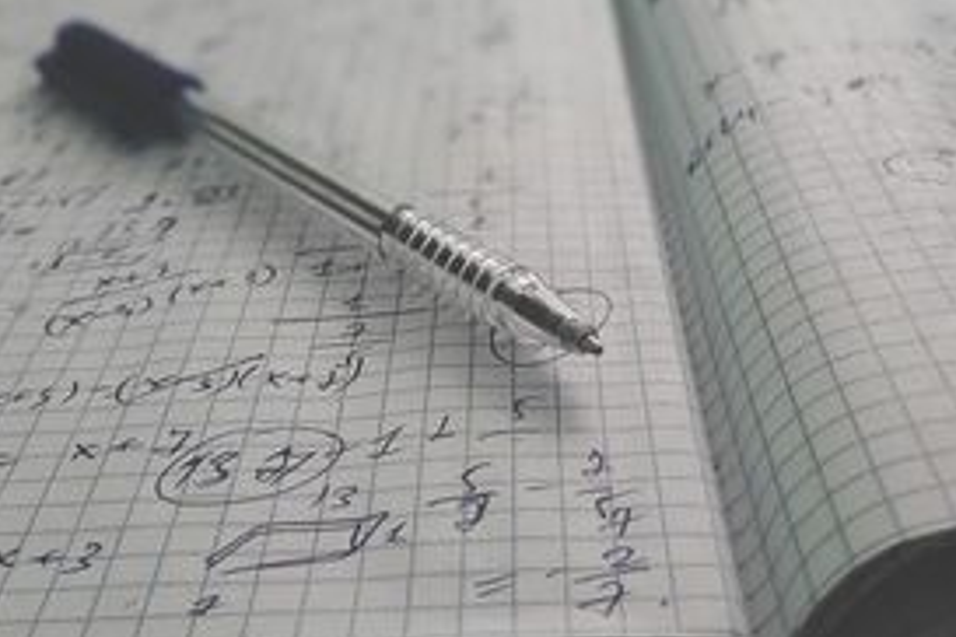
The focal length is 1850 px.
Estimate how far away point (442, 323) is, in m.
0.31
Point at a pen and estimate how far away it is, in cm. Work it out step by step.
Pixel: (348, 204)
Edge pixels: (54, 43), (600, 344)
Size in pixels = sqrt((600 - 54)^2 + (344 - 43)^2) = 623 px
Actual size: about 11.5 cm
Depth = focal length * actual size / size in pixels = 1850 * 11.5 / 623 = 34.1 cm
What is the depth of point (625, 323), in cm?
31.3
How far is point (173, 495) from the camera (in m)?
0.28
